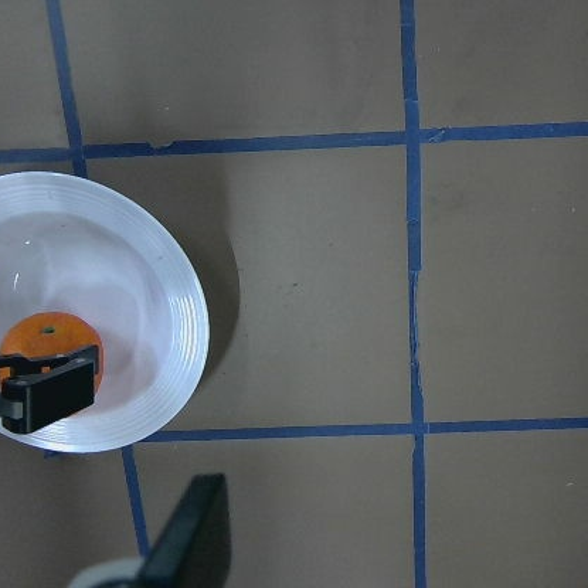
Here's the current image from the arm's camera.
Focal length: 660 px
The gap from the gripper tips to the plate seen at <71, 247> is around 40.9 cm.
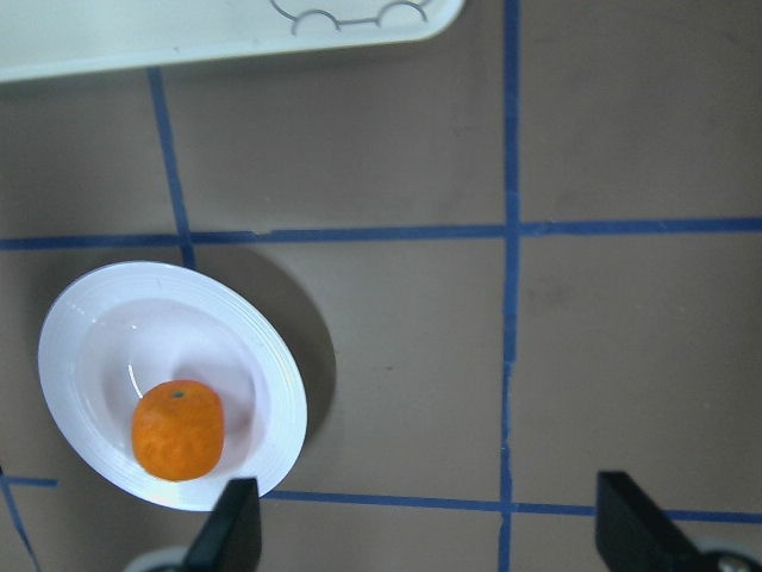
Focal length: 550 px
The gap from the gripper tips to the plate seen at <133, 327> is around 34.9 cm.
